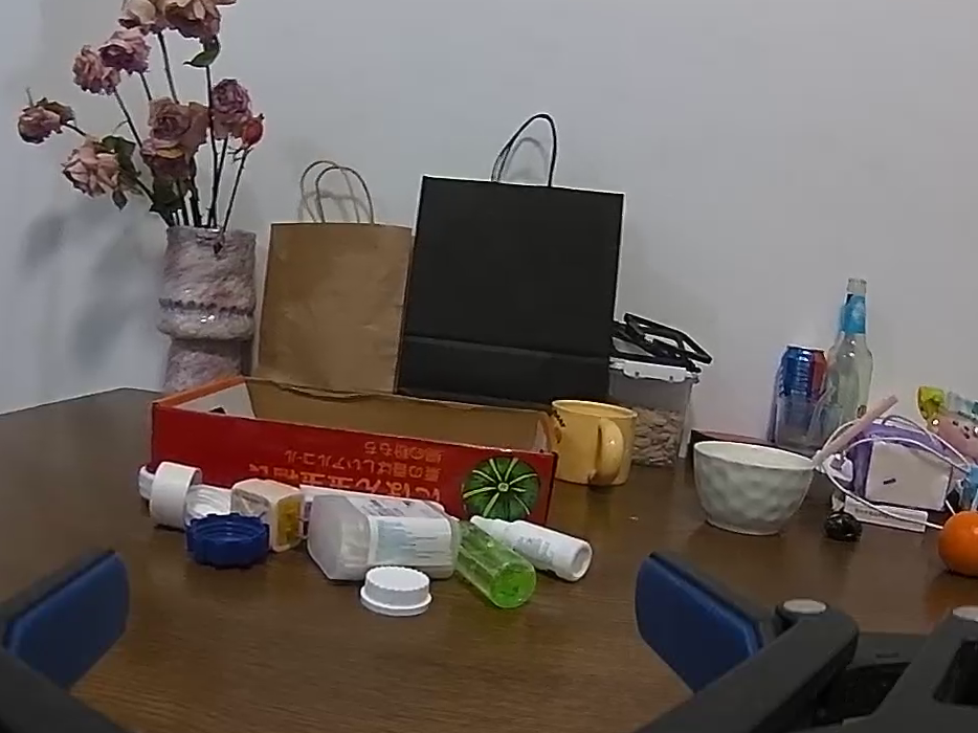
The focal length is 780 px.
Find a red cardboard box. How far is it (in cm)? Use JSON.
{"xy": [473, 460], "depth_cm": 60.0}
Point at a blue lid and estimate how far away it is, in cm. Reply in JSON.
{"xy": [217, 540], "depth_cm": 47.6}
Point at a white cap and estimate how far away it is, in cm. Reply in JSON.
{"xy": [392, 587], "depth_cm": 43.9}
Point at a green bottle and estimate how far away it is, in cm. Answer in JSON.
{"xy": [496, 569], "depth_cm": 45.8}
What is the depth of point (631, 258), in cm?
100.2
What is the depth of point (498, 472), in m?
0.598
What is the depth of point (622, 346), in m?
0.921
